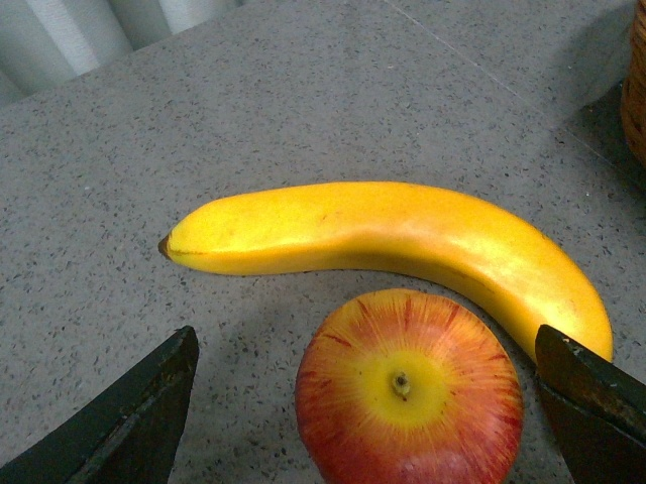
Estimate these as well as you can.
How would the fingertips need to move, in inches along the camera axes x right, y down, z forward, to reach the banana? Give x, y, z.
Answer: (1.5, -1.0, 2.2)
